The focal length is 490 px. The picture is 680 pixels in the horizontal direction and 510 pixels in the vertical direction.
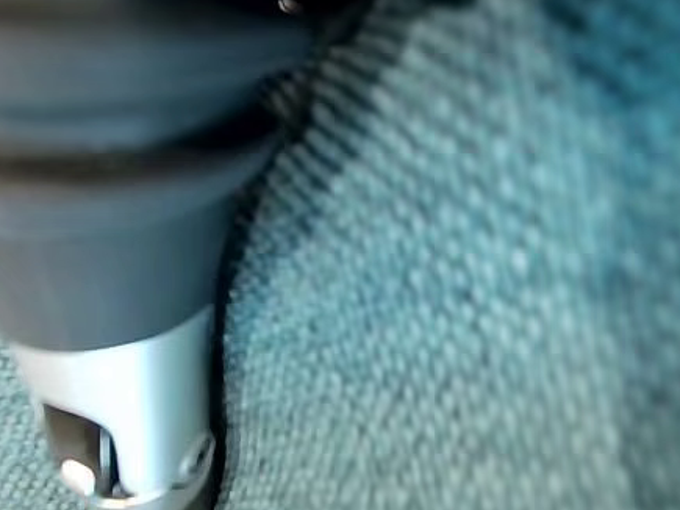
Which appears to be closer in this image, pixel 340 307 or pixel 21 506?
pixel 340 307

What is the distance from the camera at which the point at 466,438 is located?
5.6 cm

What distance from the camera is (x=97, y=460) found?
0.238 feet

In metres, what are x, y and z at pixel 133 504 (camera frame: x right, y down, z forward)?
(-0.032, 0.038, 0.074)

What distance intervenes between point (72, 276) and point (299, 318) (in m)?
0.03

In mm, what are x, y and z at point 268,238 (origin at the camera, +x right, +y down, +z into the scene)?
(-11, -2, 72)

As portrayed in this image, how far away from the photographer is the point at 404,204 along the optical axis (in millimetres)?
61

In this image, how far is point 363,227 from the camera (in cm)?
6.4

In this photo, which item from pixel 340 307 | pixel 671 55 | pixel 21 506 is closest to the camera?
pixel 671 55

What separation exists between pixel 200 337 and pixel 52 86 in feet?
0.13

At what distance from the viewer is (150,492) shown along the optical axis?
0.244ft

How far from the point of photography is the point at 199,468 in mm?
79

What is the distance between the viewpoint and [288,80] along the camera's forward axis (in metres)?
0.07

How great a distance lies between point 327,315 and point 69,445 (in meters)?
0.04

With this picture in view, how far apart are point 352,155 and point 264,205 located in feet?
0.05

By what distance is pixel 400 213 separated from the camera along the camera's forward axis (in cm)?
6.1

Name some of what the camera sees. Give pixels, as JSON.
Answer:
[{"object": "weave", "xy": [536, 321]}]

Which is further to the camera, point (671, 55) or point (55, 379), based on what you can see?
point (55, 379)
